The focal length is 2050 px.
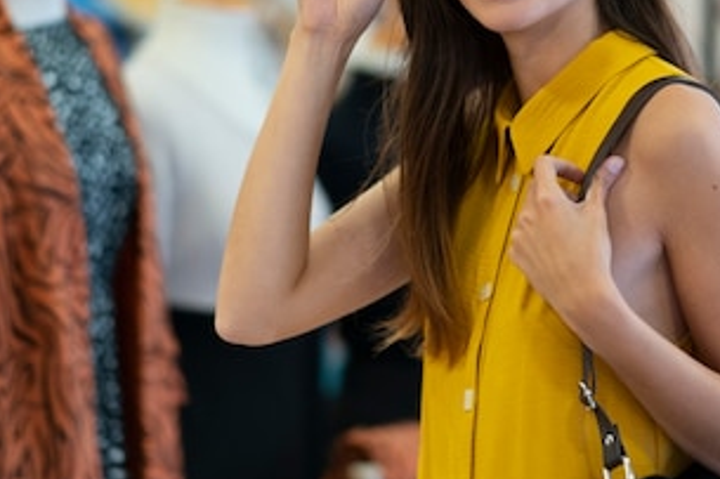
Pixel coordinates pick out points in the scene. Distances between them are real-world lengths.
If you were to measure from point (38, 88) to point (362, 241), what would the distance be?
1167mm

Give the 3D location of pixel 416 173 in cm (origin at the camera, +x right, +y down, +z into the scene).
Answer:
(6, -7, 206)

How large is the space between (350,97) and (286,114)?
2182mm

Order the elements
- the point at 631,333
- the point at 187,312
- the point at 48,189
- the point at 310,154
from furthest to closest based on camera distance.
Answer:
the point at 187,312, the point at 48,189, the point at 310,154, the point at 631,333

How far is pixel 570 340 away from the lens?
6.16 ft

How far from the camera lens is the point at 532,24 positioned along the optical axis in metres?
1.95

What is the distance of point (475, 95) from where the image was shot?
2080 mm

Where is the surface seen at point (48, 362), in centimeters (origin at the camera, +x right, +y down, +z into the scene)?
(-47, 18, 308)

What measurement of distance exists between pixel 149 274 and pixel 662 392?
1.70 metres

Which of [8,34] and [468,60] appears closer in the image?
[468,60]

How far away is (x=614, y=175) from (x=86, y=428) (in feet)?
4.83

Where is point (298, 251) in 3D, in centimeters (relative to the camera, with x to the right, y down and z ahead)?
(-6, 1, 209)

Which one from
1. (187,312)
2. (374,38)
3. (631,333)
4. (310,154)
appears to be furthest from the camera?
(374,38)

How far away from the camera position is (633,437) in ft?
6.08

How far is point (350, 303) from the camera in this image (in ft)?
7.01

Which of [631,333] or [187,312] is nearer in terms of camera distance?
[631,333]

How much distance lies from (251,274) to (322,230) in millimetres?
103

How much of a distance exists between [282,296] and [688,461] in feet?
1.52

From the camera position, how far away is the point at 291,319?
2.11 metres

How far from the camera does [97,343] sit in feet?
10.7

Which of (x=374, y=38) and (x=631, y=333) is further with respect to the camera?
(x=374, y=38)

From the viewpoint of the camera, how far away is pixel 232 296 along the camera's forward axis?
211 cm

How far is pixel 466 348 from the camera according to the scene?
6.50ft
